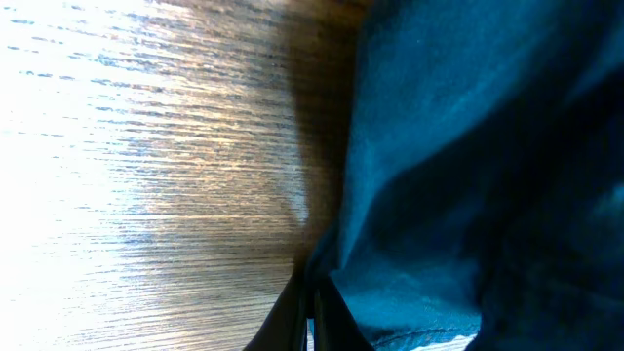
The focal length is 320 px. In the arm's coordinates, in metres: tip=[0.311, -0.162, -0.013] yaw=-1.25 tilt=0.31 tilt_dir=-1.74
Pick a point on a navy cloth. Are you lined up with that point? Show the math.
Navy cloth: at (471, 248)
Spot straight below the gripper: (309, 286)
Error right in the image ≈ 0.058 m
Error up in the image ≈ 0.002 m
Image right, in the arm's axes = (cos(yaw), sin(yaw)) = (cos(-1.25), sin(-1.25)) = (0.315, -0.949)
Image up, in the arm's axes = (-sin(yaw), cos(yaw)) = (0.949, 0.315)
Move = error right × image right + error up × image up = 0.058 × (0.315, -0.949) + 0.002 × (0.949, 0.315) = (0.020, -0.054) m
New position = tip + move = (0.311, -0.162) + (0.020, -0.054) = (0.331, -0.216) m
Length of the move = √(0.020² + (-0.054)²) = 0.058 m
Lined up (within 0.02 m)? 0.058 ≥ 0.02, so no
